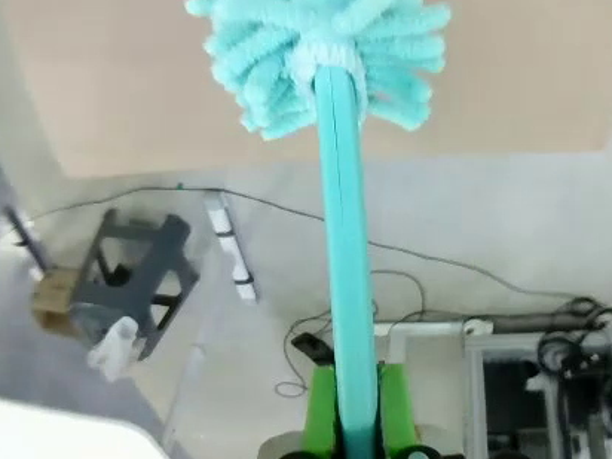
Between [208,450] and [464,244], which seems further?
[208,450]

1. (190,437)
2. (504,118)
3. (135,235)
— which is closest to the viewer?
(504,118)

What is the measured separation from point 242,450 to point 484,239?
6.694 ft

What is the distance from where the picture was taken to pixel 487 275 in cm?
180.3

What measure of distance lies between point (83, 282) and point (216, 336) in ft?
2.468

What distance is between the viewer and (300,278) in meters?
1.986

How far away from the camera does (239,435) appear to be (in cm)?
286.4

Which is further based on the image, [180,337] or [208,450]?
[208,450]

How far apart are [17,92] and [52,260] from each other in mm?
827

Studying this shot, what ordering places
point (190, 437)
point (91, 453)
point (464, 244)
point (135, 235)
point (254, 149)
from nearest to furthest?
point (254, 149)
point (91, 453)
point (464, 244)
point (135, 235)
point (190, 437)

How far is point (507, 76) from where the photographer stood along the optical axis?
17.68 inches

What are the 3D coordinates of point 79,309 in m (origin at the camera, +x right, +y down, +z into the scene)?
(-0.754, 0.259, 1.667)

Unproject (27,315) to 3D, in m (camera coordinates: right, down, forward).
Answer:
(-1.385, 0.411, 2.404)

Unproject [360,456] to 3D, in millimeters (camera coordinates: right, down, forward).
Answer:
(13, 54, 119)

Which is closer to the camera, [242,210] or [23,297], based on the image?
[242,210]

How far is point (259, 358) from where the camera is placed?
7.793 ft

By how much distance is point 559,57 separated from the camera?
0.426 m

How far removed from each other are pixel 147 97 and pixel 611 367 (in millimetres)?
1809

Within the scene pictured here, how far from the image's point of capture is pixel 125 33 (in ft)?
1.581

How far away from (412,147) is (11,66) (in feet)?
5.066

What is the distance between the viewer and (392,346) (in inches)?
78.98

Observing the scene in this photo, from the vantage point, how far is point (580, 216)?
156.9 cm

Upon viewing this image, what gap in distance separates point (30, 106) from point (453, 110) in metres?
1.614
